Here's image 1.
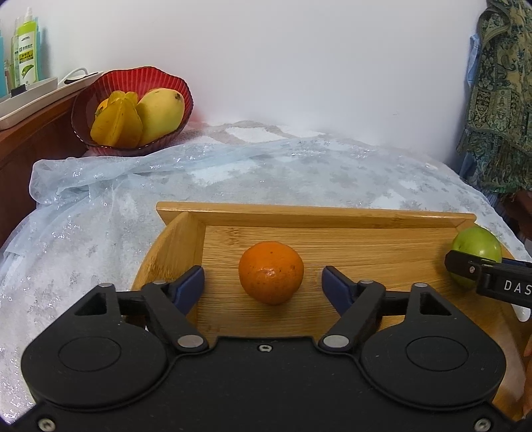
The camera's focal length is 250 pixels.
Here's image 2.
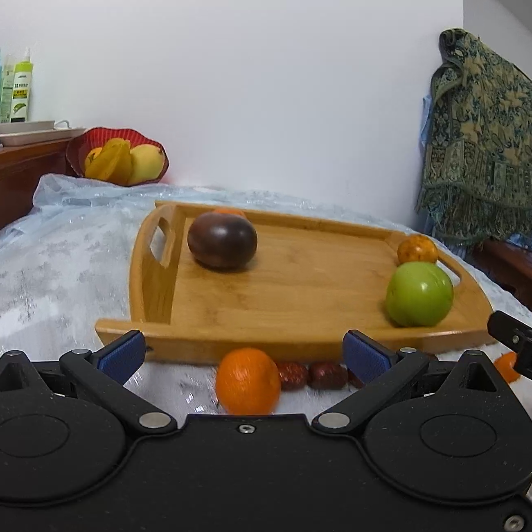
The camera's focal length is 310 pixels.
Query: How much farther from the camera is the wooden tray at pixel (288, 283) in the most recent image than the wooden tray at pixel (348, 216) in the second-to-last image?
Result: 2.3 inches
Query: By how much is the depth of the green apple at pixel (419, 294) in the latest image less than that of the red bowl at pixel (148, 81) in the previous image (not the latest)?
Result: 7.1 inches
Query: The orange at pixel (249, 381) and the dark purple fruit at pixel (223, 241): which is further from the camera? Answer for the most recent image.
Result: The dark purple fruit
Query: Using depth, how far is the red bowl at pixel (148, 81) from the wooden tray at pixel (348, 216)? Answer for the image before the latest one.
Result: 16.6 inches
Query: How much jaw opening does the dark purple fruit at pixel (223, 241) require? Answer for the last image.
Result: 2.4 inches
